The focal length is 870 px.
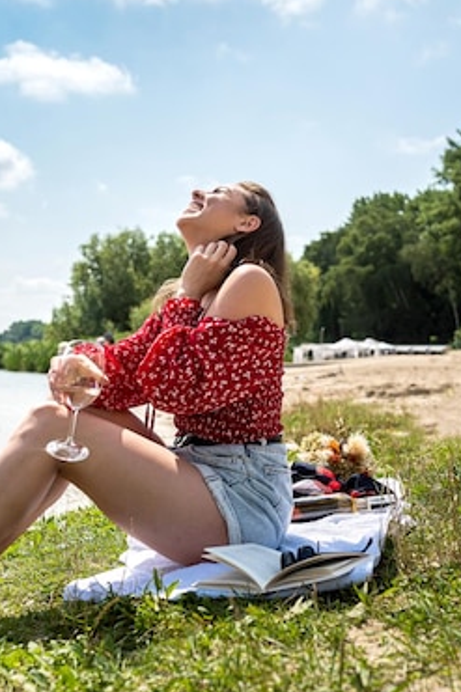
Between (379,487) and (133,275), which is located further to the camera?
(133,275)

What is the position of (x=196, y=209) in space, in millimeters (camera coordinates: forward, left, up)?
(4204, 162, 656)

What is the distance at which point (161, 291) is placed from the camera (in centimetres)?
476

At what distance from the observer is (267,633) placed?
287 cm

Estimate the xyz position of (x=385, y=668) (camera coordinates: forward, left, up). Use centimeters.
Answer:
(250, -44, -92)

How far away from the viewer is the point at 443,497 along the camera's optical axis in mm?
5050

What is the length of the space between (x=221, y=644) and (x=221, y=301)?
4.93 ft

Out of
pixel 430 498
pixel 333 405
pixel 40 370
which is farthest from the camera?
pixel 40 370

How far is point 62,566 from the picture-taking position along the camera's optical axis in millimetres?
4996

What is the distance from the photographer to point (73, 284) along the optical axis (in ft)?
205

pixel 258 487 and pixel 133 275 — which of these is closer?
pixel 258 487

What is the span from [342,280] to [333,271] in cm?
249

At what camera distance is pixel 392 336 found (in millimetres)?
68433

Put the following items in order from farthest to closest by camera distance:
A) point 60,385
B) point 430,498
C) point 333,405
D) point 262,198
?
point 333,405 > point 430,498 > point 262,198 > point 60,385

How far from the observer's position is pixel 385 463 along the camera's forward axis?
777cm

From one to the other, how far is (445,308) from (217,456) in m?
63.9

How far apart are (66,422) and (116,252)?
196 feet

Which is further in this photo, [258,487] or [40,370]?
[40,370]

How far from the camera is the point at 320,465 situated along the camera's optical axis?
6374 mm

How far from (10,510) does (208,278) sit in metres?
1.42

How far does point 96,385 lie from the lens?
3.65 m

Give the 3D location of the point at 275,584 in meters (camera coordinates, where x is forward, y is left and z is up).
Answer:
(3.45, -0.18, -0.94)

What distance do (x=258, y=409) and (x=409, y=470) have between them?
2.93 meters
